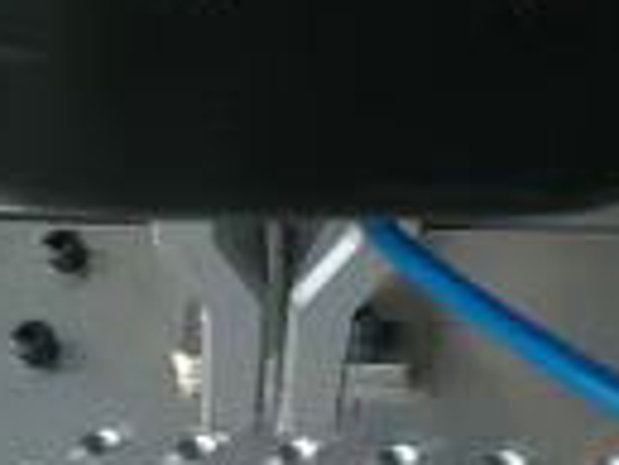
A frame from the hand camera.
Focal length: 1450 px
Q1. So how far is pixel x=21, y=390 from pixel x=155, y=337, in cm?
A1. Around 3.2 cm, point to point.

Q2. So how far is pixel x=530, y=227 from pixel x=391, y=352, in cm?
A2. Around 5.1 cm, point to point.

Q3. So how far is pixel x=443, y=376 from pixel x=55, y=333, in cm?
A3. Around 8.7 cm, point to point.

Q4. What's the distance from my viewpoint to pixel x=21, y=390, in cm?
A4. The camera is 30.9 cm from pixel x=21, y=390.

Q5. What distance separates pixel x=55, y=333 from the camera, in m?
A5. Approximately 0.321 m.

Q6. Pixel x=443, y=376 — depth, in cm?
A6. About 30.1 cm from the camera.

